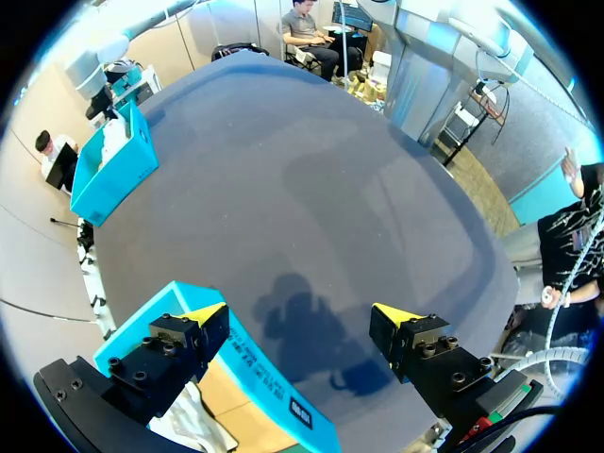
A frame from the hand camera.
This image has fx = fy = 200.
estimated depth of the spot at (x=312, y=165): 44.0 centimeters
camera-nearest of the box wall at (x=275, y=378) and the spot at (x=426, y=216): the box wall at (x=275, y=378)
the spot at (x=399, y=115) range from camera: 70.3 centimeters
